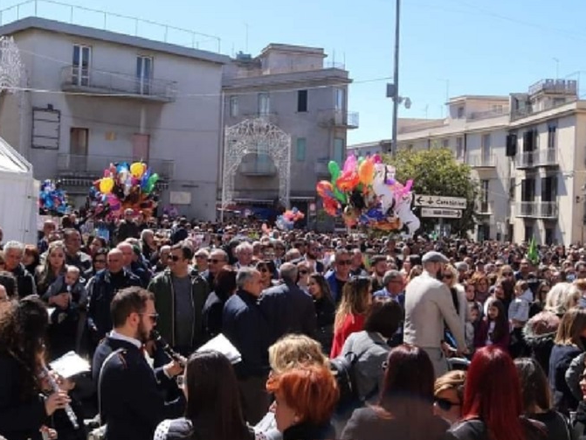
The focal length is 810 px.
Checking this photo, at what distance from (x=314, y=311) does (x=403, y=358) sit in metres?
3.53

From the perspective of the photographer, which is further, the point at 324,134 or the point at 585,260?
the point at 324,134

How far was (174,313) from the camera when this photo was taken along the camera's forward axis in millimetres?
7623

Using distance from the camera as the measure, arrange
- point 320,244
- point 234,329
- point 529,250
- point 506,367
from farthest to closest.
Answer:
point 529,250, point 320,244, point 234,329, point 506,367

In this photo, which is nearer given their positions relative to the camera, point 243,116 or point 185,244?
point 185,244

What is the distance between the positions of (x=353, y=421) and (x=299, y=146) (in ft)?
135

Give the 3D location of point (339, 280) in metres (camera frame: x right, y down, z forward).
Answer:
(0.54, 0.70, 9.45)

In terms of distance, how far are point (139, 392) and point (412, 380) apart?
53.0 inches

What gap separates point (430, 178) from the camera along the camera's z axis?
3844 cm

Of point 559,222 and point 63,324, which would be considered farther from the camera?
point 559,222

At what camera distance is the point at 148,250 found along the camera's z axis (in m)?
12.0

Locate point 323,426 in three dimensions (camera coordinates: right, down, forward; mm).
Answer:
(120, 808, 3182)

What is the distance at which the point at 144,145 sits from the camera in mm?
35366

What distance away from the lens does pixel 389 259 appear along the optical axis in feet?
33.5

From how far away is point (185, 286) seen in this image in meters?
7.76

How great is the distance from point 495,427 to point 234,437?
1116 millimetres

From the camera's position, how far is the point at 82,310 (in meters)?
7.39

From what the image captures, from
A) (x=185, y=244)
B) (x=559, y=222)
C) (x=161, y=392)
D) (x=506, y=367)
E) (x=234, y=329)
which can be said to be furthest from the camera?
(x=559, y=222)

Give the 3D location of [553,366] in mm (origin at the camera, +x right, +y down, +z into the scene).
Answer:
(1764, 995, 5509)

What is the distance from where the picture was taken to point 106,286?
25.2 ft

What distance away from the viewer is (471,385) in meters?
3.59

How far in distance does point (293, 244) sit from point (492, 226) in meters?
33.2

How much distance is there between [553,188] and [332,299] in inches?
1312
